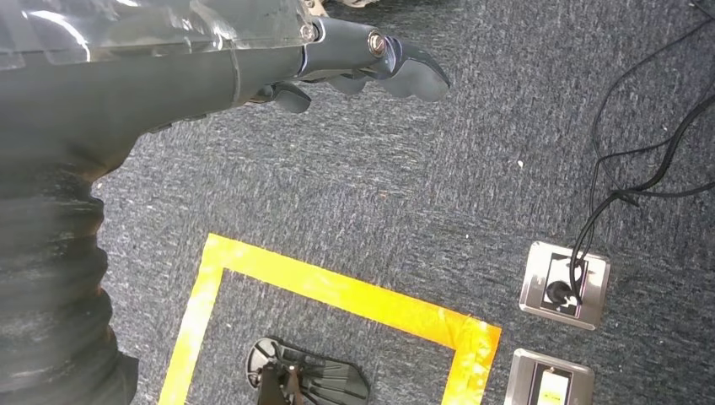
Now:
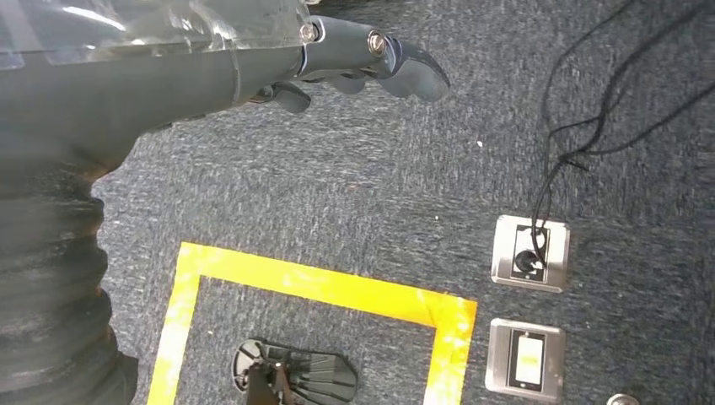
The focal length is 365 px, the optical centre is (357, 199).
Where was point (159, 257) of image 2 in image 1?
[186, 246]
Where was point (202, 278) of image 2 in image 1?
[226, 270]
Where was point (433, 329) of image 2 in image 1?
[452, 351]
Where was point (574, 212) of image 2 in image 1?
[617, 246]
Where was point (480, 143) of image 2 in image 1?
[520, 163]
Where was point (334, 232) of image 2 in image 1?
[360, 239]
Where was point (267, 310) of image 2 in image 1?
[286, 311]
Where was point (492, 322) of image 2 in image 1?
[516, 352]
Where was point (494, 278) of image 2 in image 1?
[522, 306]
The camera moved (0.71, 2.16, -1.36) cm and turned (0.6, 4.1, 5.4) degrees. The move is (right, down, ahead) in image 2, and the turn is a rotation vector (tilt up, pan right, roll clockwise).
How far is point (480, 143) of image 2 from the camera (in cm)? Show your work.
Same point in image 1: (520, 163)
Lens distortion: small
Without the rotation = (520, 163) rotated by (-0.6, -4.1, -5.4) degrees = (486, 154)
Shift in y = 154 - 143 = 11 px
Pixels from centre = 154 - 199 = -45 px
Depth = (focal length * move down - pixels from centre * move ahead) / shift = (365 * 2.16 - (-45) * (-1.36)) / 11 = (788.4 - 61.2) / 11 = 727.2 / 11 = 66.1 cm
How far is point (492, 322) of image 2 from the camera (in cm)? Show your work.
Same point in image 1: (516, 352)
Lens distortion: small
Without the rotation = (516, 352) rotated by (-0.6, -4.1, -5.4) degrees = (500, 338)
Shift in y = 338 - 322 = 16 px
Pixels from centre = 338 - 199 = 139 px
Depth = (focal length * move down - pixels from centre * move ahead) / shift = (365 * 2.16 - 139 * (-1.36)) / 16 = (788.4 - (-189.04)) / 16 = 977.44 / 16 = 61.1 cm
